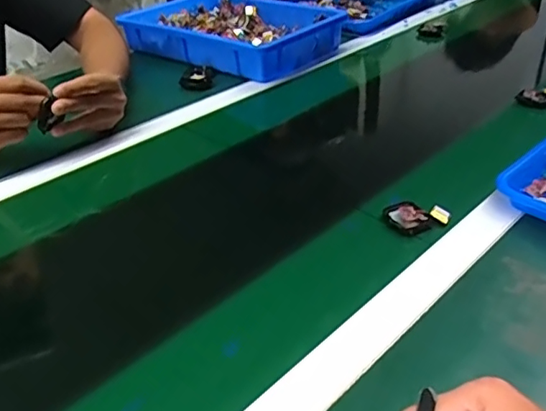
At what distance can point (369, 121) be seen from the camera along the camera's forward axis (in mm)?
2603

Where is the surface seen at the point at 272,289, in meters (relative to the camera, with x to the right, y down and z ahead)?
(0.000, 0.070, 0.459)

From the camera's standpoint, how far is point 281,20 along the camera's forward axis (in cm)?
103.0

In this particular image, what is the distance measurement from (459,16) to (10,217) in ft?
3.948

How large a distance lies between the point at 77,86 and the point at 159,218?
0.789m

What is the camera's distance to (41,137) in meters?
0.674

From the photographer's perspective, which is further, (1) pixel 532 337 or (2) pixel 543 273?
(2) pixel 543 273

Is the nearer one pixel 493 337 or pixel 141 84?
pixel 493 337

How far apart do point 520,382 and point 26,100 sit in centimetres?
57.4

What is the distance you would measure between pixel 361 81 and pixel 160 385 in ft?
6.366

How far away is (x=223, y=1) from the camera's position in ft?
3.696

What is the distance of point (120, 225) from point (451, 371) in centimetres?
114.0

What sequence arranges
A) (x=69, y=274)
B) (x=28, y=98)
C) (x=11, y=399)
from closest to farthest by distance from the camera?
(x=28, y=98)
(x=11, y=399)
(x=69, y=274)

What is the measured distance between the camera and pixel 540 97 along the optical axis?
76.8cm

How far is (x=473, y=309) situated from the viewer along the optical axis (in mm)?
449

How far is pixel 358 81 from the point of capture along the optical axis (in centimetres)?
218.7

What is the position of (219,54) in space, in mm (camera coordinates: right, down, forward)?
(-86, -244, 893)

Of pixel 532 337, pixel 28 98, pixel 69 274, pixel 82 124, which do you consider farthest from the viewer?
pixel 69 274

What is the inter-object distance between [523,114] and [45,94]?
2.066ft

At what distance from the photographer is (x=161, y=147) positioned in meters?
0.772

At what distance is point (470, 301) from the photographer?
457mm

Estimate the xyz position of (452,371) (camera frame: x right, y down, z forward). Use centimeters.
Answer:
(13.0, 12.0, 39.6)

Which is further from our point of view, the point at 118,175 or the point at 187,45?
the point at 187,45
